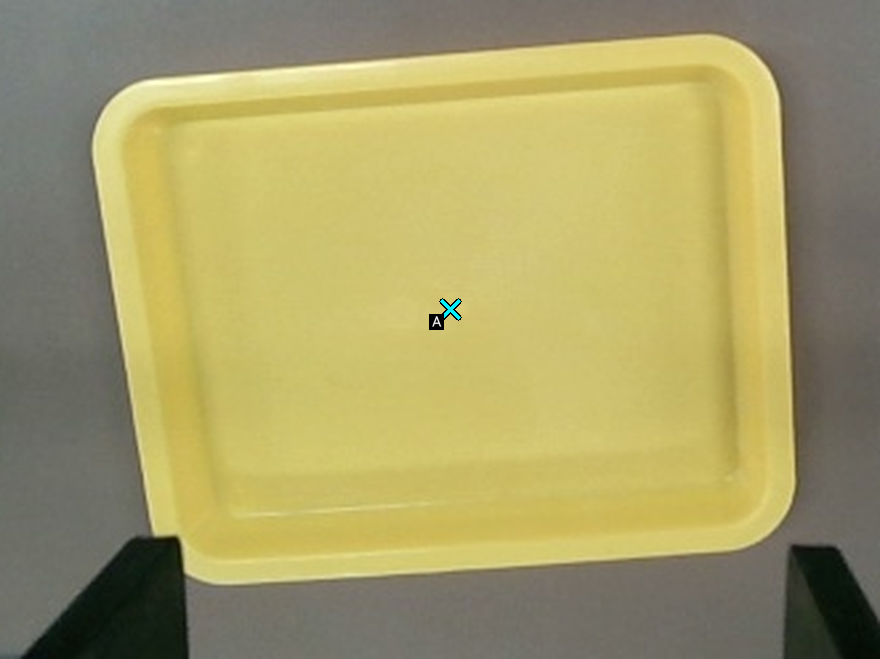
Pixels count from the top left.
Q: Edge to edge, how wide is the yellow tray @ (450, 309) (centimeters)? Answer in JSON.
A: {"value_cm": 33.3}
